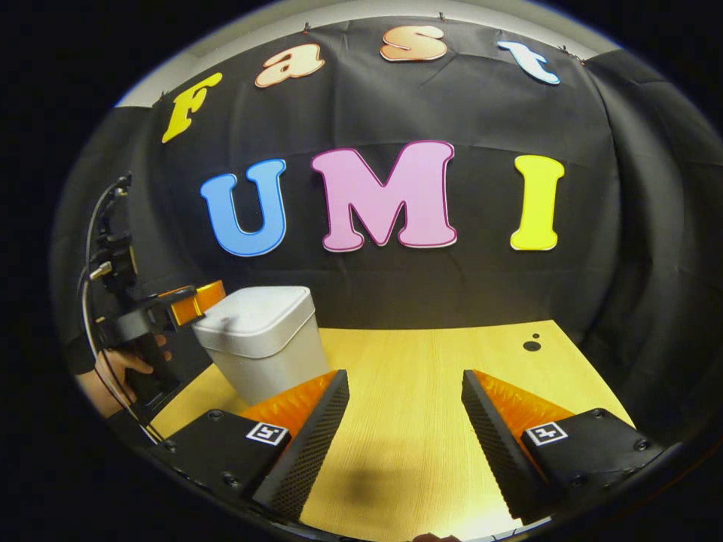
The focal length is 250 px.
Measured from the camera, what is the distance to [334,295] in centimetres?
70.3

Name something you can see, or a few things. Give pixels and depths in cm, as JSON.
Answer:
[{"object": "white garbage bin", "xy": [265, 342], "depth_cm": 31.6}]

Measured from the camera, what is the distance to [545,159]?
1.427 feet

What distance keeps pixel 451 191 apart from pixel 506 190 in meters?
0.148

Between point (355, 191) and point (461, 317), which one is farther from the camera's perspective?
point (461, 317)

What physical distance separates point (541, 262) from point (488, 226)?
0.212 meters

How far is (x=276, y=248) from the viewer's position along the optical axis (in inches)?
25.80

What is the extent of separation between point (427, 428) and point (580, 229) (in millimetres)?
721

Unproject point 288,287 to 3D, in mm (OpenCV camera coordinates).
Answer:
(-151, 38, 475)

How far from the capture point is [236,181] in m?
0.593

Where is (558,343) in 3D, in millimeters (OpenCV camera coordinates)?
(563, 241, 491)

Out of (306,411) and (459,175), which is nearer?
(306,411)

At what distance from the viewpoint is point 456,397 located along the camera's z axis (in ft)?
1.355

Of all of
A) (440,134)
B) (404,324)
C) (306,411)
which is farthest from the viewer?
(404,324)

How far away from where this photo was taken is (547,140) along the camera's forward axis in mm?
417

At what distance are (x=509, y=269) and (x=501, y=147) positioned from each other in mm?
378

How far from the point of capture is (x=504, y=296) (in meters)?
0.599

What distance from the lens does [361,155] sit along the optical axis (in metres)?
0.527
